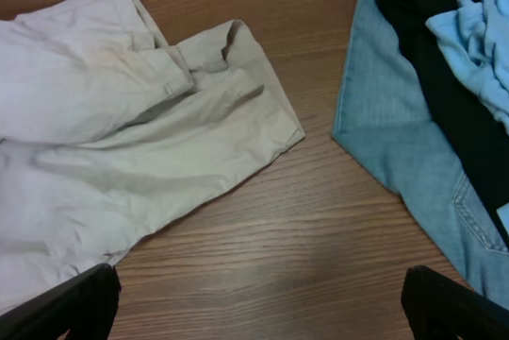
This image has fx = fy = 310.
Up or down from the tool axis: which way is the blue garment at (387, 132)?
Down
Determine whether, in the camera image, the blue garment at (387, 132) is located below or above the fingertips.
Above
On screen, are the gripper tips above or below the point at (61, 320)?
Above
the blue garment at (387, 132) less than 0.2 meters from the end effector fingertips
No
